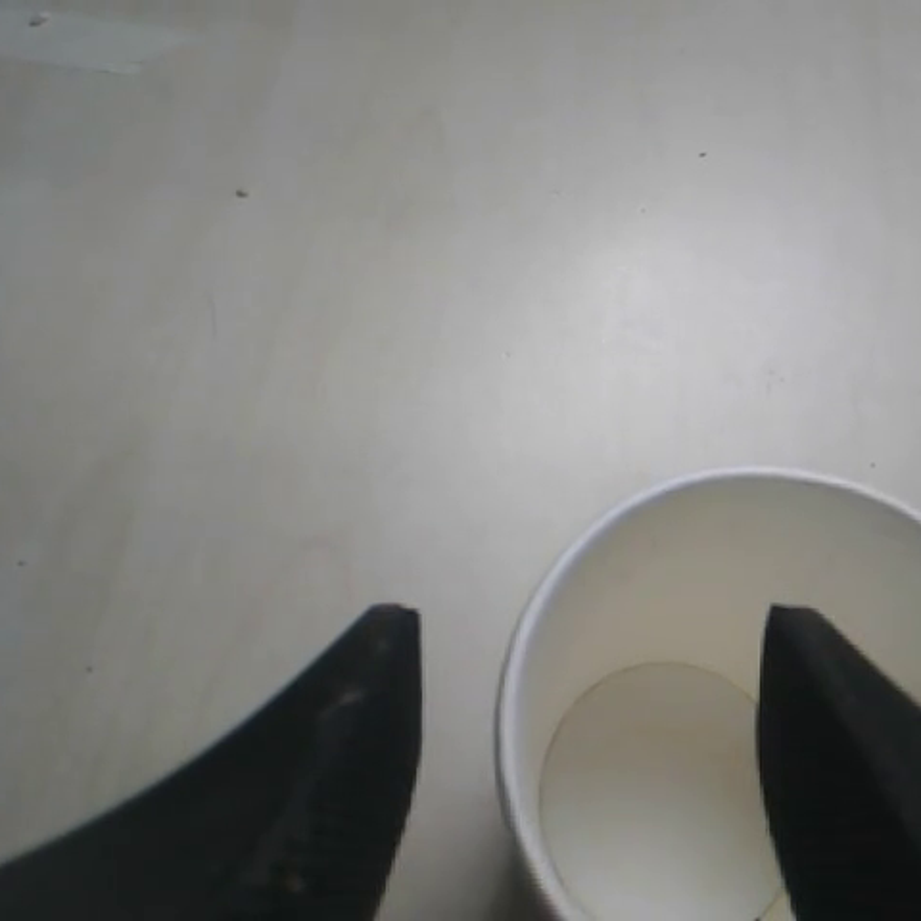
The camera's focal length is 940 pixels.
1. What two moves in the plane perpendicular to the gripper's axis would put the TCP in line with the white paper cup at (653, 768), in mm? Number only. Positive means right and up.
(12, -61)
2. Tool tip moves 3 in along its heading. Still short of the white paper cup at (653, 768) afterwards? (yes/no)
No.
